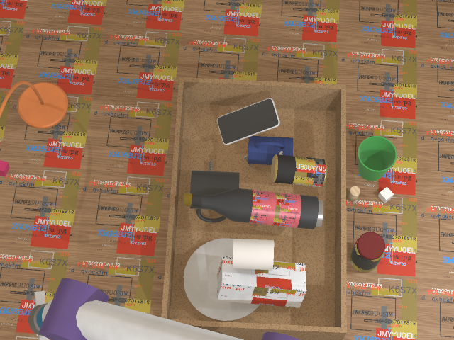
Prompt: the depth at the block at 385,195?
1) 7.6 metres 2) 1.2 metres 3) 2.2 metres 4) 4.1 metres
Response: 3)

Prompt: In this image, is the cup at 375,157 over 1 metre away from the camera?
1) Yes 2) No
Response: 1)

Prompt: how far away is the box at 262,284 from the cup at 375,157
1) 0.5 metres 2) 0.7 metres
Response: 1)

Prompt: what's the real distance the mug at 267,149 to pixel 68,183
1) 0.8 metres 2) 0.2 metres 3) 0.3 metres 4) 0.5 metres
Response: 4)

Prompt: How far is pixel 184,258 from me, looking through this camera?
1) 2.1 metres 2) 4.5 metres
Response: 1)

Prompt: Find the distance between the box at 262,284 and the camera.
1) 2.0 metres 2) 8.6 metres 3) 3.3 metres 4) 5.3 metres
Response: 1)

